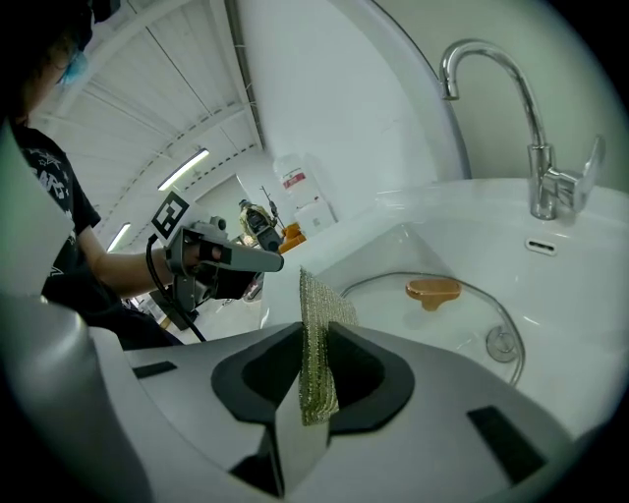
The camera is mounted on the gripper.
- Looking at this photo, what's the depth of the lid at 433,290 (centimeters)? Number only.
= 15.8
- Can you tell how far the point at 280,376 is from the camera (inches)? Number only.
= 3.0
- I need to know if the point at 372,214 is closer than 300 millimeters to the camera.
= No.
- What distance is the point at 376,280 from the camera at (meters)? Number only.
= 0.326
